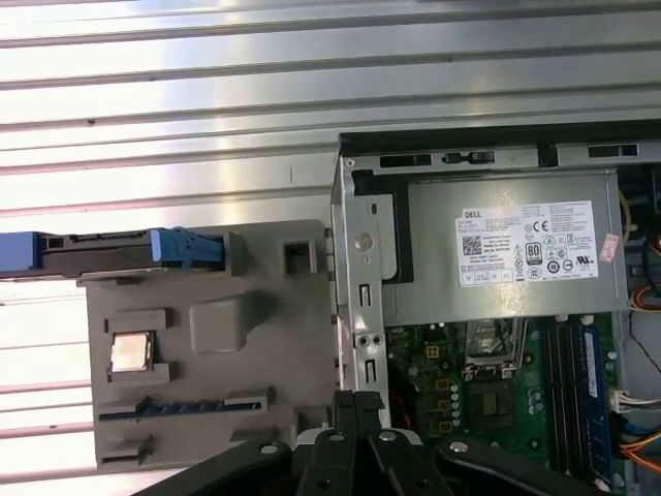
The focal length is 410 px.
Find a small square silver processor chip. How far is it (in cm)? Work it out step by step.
Position in the image: (131, 348)
Endpoints: (112, 352), (151, 352)
Apparent span = 151 - 112 = 39 px
Actual span ~ 3.4 cm
Distance from the camera = focal length * actual span / apparent span = 410 * 3.4 / 39 = 35.7 cm
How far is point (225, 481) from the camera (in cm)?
9.4
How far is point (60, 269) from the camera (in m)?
0.22
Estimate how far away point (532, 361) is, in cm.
36.1
